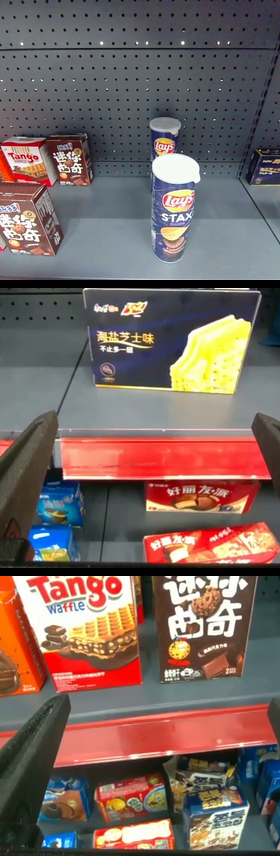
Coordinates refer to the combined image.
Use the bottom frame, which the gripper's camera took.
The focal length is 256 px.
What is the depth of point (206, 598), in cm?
22.4
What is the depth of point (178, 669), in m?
0.270
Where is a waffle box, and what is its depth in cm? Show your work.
Pixel: (82, 626)
Opposite edges: (36, 634), (137, 626)
Apparent size = √((137 - 36)² + (634 - 626)²) = 101 px
True size ≈ 9.7 cm
Distance from the camera = focal length × true size / apparent size = 256 × 9.7 / 101 = 24.6 cm
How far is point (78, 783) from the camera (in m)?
0.594
